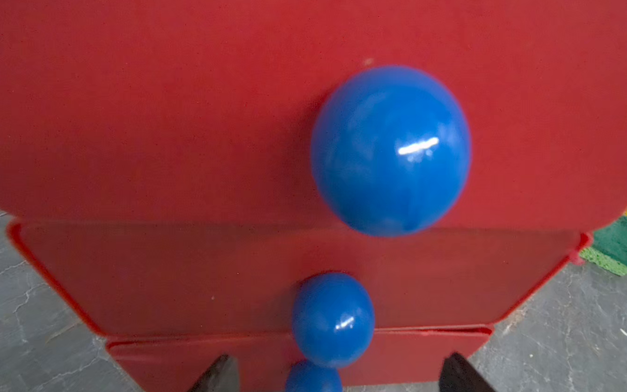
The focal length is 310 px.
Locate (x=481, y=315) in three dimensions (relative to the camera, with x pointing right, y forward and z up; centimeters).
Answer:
(8.0, 14.4, -5.3)

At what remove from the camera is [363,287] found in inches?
4.78

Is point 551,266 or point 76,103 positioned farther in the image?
point 551,266

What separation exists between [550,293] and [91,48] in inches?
13.38

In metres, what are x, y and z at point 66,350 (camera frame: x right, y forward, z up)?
(-0.153, 0.211, -0.090)

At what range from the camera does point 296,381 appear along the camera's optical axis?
0.514ft

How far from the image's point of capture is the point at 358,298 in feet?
0.35

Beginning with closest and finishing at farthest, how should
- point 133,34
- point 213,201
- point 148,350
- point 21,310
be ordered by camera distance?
point 133,34 < point 213,201 < point 148,350 < point 21,310

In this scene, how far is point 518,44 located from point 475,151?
0.02m

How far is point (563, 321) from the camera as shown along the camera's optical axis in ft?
0.81

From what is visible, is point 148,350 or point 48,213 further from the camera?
point 148,350

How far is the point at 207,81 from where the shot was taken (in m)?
0.06

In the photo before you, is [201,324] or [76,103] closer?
[76,103]

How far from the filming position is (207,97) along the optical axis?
0.07m

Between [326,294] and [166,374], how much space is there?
11.2 cm

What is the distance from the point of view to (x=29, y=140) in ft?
0.24

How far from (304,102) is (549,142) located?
6.2cm

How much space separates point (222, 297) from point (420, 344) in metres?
0.10

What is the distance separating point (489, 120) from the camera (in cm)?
7.0

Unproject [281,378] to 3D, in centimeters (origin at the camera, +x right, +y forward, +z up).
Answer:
(-1.7, 18.2, -9.7)

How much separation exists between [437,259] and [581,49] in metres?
0.07

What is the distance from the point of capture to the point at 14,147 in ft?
0.24

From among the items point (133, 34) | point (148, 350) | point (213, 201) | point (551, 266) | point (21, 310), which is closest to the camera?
point (133, 34)
